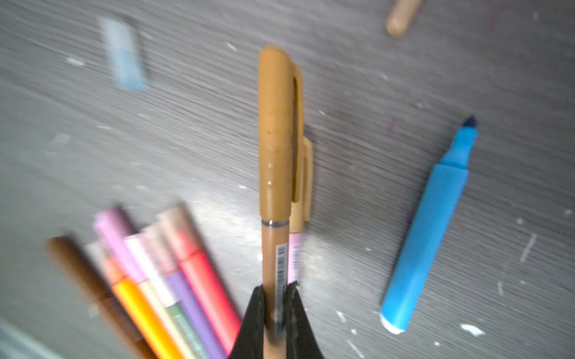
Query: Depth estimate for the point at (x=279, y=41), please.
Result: Around 4.7 in.
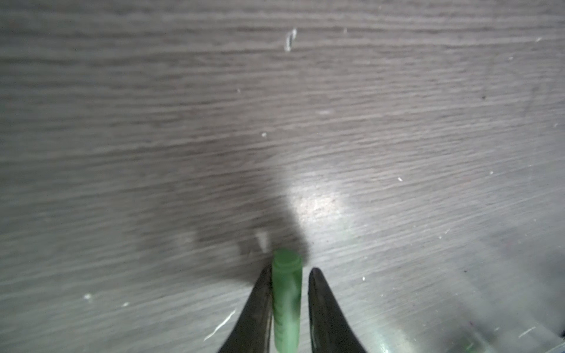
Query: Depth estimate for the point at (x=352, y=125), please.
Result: Around 3.0 in.
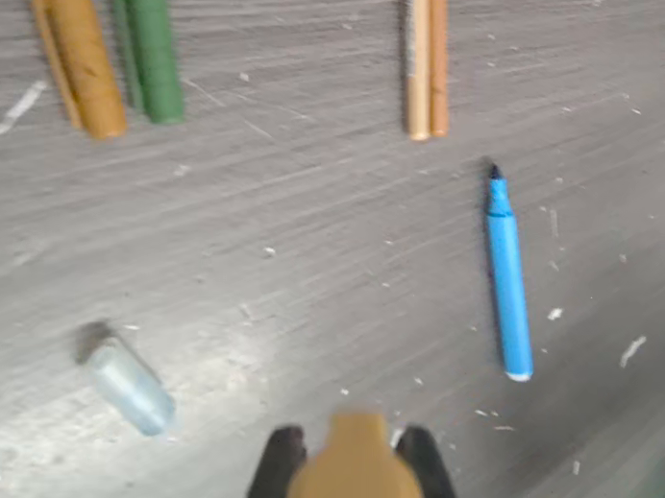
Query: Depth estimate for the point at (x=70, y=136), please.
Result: Around 8.7 in.
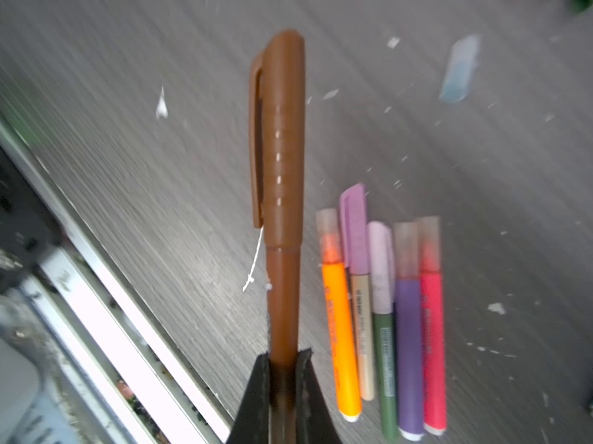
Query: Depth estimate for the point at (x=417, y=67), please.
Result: Around 7.5 in.
